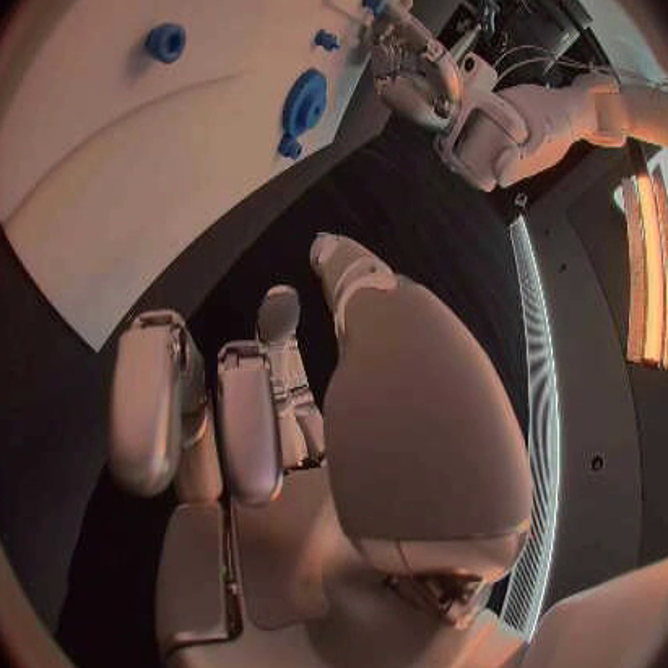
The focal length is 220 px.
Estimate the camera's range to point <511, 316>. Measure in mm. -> 1369 millimetres
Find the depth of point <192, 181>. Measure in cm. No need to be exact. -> 13 centimetres
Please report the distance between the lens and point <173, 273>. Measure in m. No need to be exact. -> 0.17 metres
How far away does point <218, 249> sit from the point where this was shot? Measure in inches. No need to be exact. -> 9 inches
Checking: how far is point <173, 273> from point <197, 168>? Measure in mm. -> 88 millimetres
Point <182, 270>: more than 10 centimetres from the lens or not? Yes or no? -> yes
